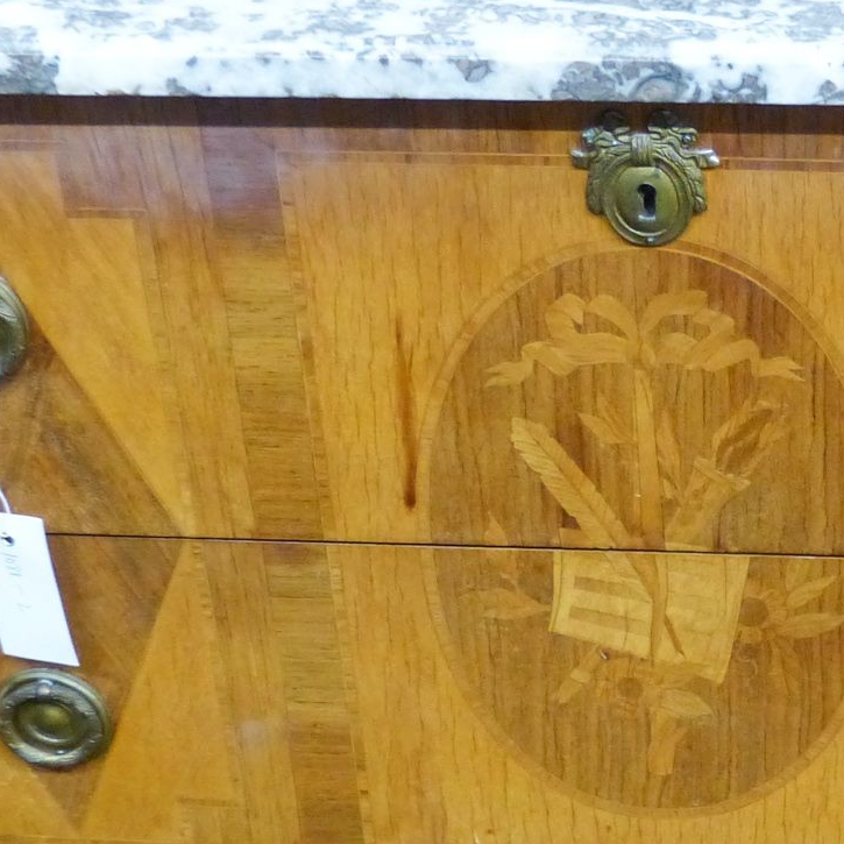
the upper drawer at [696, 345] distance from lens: 130 centimeters
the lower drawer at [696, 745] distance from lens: 142 centimeters
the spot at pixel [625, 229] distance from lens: 127 centimeters
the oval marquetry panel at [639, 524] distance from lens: 135 centimeters
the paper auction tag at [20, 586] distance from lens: 138 centimeters
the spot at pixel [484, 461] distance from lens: 134 centimeters
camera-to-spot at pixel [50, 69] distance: 122 centimeters
